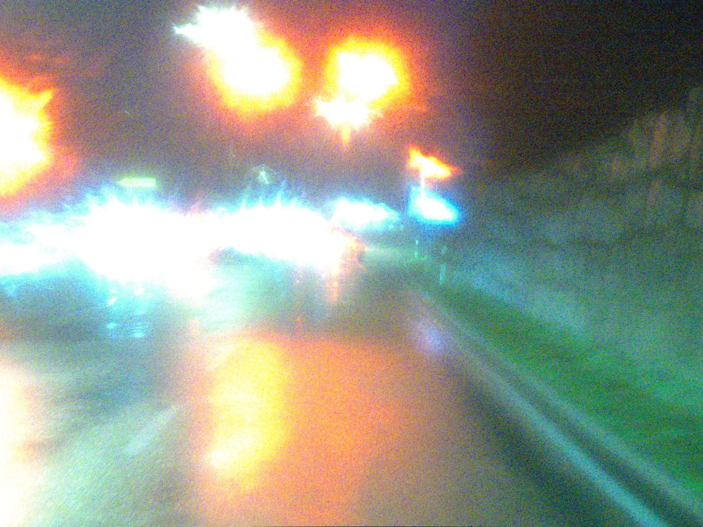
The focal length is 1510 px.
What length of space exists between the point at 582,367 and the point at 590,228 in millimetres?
4817

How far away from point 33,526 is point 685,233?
27.0 feet

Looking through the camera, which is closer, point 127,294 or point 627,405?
point 627,405

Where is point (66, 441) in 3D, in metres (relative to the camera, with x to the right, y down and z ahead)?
(-2.01, 1.25, 10.64)

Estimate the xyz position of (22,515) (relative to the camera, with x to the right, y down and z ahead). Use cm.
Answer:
(-170, 130, 782)

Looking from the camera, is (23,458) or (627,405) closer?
(23,458)

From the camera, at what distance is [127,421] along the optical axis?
11.6 meters

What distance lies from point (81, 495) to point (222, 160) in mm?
48058

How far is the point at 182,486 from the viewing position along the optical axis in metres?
9.06

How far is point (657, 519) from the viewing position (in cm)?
810

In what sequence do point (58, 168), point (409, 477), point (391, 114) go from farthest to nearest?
point (58, 168) → point (391, 114) → point (409, 477)

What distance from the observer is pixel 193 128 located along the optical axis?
5590 cm

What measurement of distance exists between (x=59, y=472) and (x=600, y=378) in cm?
677

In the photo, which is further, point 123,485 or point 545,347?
point 545,347

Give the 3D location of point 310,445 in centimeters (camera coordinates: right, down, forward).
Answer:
(-29, 126, 1049)

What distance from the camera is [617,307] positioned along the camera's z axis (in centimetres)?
1694

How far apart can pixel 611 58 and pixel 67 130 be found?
25.7 meters

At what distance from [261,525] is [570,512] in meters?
1.68

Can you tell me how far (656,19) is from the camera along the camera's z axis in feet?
96.3

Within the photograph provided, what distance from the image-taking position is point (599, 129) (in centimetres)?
4580

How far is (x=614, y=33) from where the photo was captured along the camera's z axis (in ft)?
110

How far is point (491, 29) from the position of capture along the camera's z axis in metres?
46.2

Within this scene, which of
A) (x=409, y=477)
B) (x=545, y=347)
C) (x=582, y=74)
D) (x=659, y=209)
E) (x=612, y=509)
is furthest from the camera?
(x=582, y=74)
